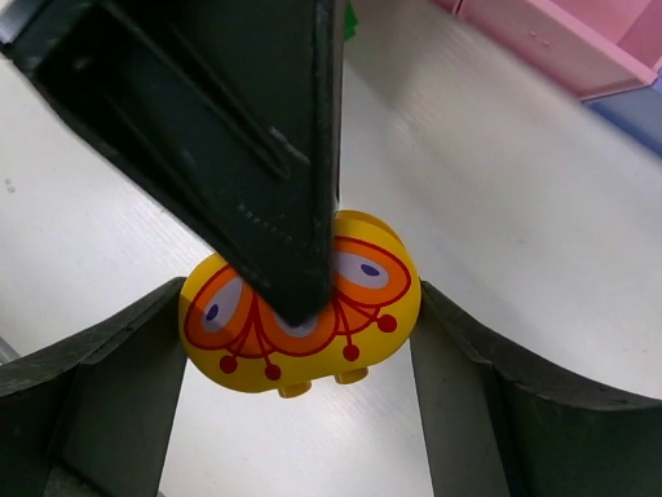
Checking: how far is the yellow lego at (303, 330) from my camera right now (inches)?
Approx. 5.0 in.

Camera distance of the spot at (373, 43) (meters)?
Approx. 0.253 m.

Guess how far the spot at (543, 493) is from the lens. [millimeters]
Approx. 64 mm.

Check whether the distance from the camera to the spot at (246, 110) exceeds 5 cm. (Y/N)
Y.

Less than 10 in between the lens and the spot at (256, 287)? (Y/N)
Y.

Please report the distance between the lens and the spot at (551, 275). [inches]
Approx. 10.3 in.

